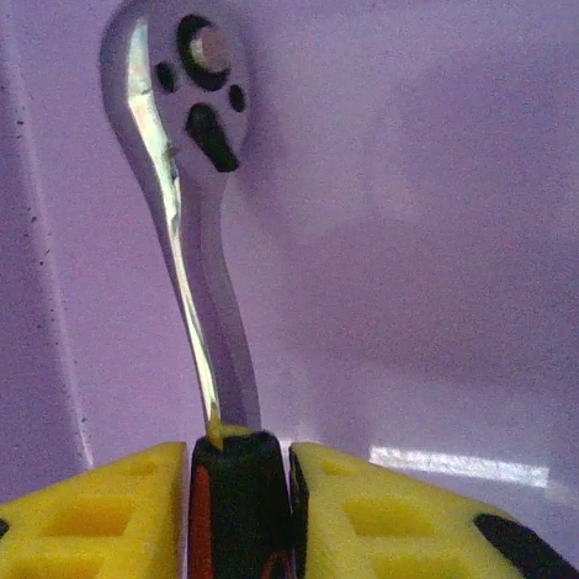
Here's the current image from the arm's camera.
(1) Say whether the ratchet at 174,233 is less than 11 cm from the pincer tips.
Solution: Yes
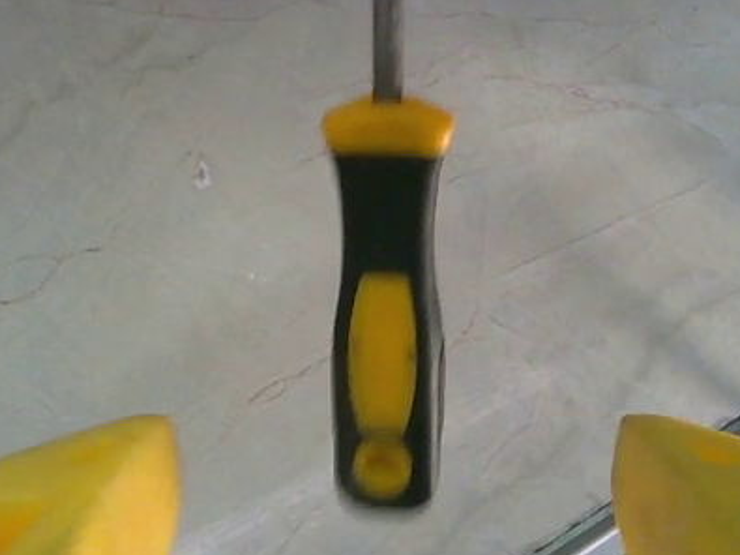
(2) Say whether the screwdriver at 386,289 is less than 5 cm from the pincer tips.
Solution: Yes
